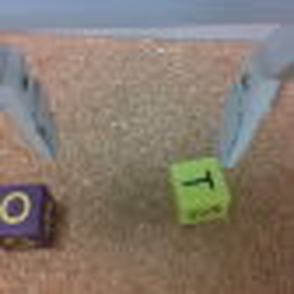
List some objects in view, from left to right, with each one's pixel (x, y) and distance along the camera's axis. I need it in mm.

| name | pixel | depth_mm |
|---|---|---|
| purple letter cube | [26, 211] | 242 |
| yellow-green letter cube | [201, 190] | 252 |

